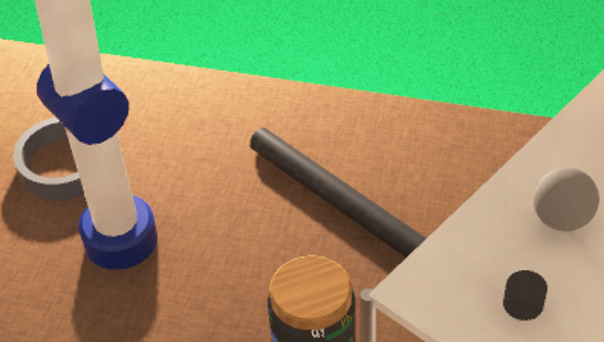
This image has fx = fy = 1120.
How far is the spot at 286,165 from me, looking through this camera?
Approximately 1.08m
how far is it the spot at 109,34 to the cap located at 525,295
Approximately 2.06m
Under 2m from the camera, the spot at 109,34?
No
